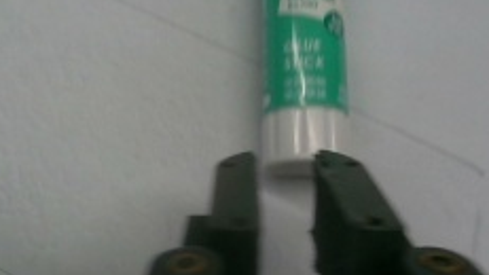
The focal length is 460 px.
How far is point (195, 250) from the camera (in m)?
0.07
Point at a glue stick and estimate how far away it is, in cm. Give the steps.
Position in the image: (305, 89)
Edge pixels: (266, 43), (344, 42)
Apparent size = √((344 - 266)² + (43 - 42)²) = 78 px
True size ≈ 2.2 cm
Depth = focal length × true size / apparent size = 460 × 2.2 / 78 = 13.0 cm
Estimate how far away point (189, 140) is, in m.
0.15
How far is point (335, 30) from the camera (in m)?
0.13
